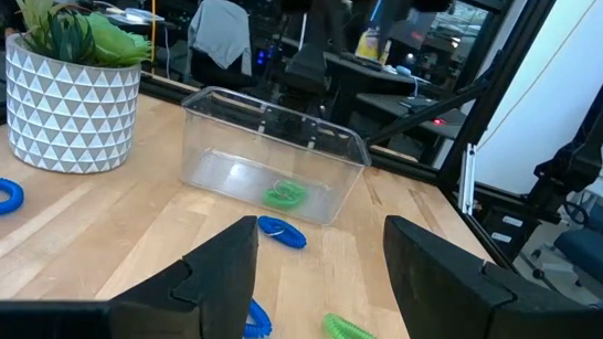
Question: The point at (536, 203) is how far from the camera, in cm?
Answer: 81.9 cm.

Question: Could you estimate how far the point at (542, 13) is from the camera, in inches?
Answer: 25.6 in.

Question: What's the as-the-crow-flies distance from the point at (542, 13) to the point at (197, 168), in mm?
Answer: 662 mm.

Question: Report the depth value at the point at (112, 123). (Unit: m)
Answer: 0.396 m.

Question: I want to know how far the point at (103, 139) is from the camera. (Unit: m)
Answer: 0.396 m.

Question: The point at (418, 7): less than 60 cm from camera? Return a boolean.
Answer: True

